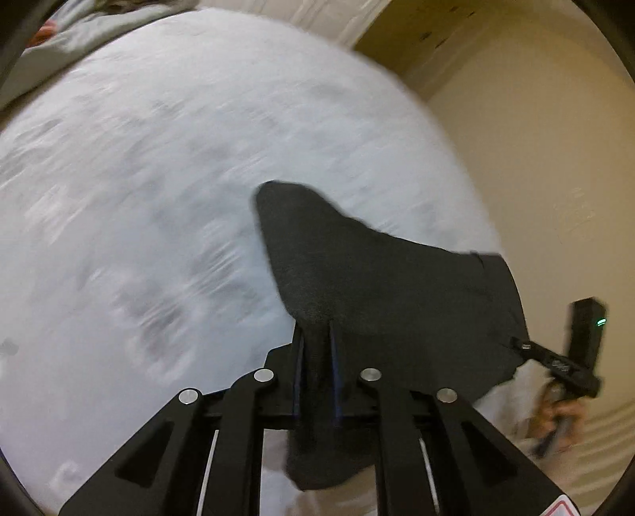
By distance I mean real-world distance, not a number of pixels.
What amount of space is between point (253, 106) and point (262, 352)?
0.352 metres

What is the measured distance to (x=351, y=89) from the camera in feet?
1.915

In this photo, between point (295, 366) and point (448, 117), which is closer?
point (295, 366)

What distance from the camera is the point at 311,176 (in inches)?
11.85

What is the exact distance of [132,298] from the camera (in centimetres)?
14.3

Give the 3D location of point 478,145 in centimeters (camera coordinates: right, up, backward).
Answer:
(140.2, 106.4, -162.8)

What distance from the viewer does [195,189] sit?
0.209 m

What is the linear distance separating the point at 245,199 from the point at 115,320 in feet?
0.543

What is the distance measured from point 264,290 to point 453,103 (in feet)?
9.104

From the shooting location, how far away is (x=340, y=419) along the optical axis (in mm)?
63

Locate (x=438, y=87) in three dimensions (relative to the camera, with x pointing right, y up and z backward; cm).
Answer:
(136.3, 204.2, -199.6)

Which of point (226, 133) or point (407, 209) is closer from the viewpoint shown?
point (226, 133)

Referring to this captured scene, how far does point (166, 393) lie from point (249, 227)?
160mm

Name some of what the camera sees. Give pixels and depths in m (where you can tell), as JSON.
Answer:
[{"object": "grey garment", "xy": [79, 35]}, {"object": "dark pants", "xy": [380, 286]}, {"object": "white bed", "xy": [158, 158], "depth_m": 0.200}]

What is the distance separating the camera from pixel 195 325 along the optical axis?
162mm

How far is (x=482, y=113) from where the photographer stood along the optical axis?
61.02 inches

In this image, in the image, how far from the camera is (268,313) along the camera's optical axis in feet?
0.643

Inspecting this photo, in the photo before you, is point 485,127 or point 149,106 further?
point 485,127
